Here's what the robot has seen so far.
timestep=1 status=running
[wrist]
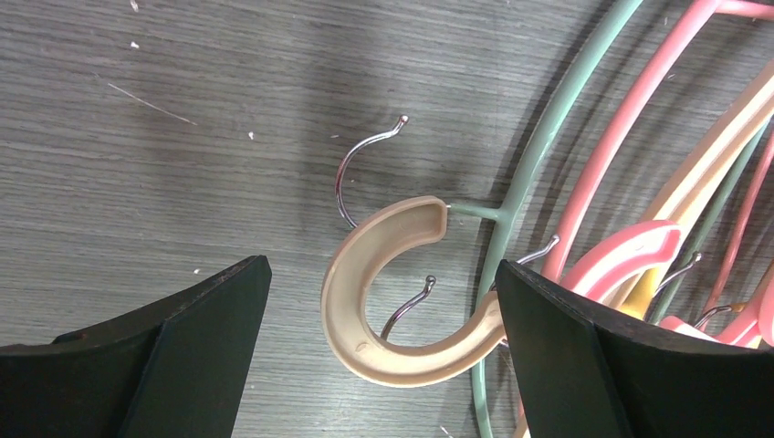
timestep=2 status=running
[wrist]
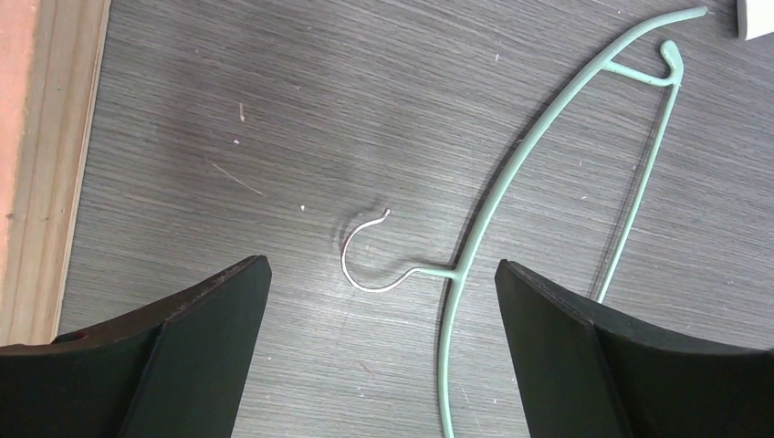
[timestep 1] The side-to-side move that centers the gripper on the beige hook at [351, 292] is 10 mm to the left.
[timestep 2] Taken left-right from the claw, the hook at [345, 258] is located 25 mm to the left.
